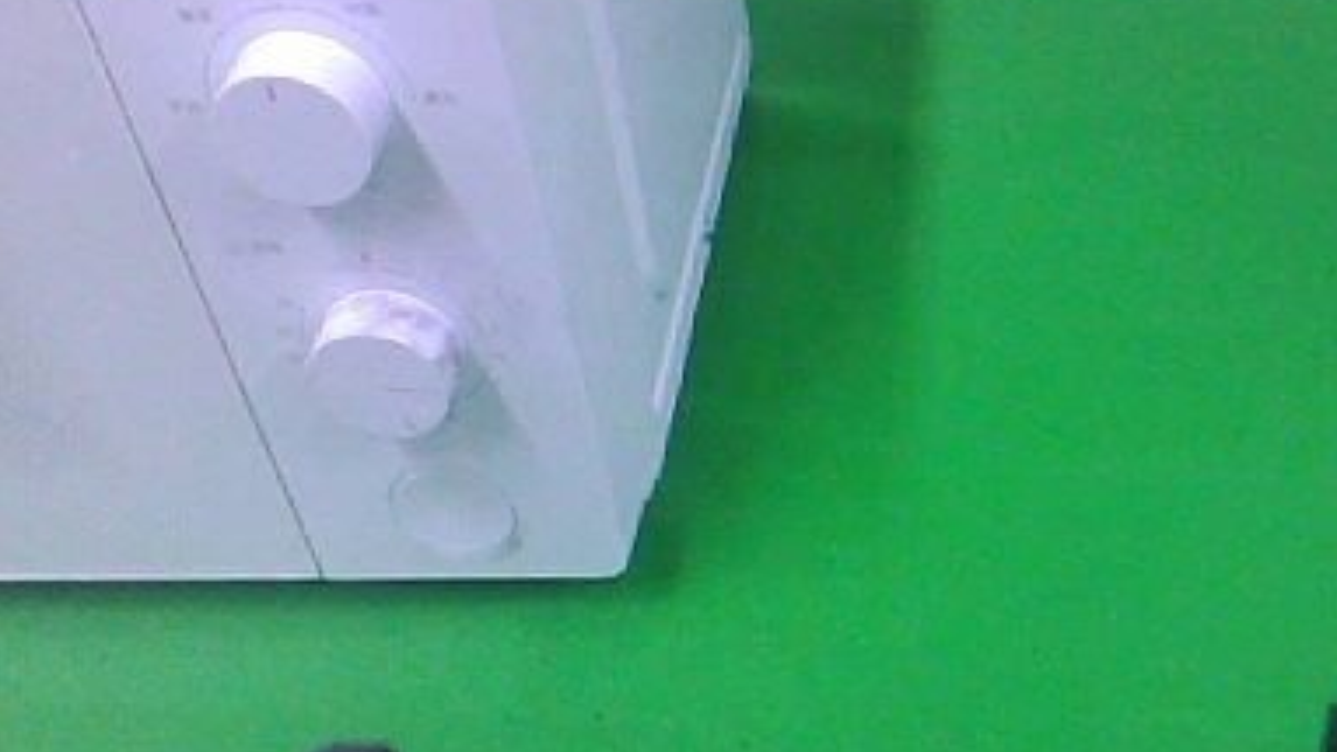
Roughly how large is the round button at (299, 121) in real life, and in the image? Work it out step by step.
Actual span ≈ 4.0 cm
Endpoints: (256, 191), (347, 45)
Span in the image = sqrt((347 - 256)^2 + (191 - 45)^2) = 172 px
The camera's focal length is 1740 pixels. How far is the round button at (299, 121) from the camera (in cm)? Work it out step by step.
Depth = focal length * actual span / span in the image = 1740 * 4.0 / 172 = 40.5 cm
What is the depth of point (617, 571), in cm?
50.2
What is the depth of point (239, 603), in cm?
53.0
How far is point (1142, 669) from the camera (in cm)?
48.5
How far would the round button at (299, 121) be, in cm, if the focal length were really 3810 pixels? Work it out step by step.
Depth = focal length * actual span / span in the image = 3810 * 4.0 / 172 = 88.6 cm
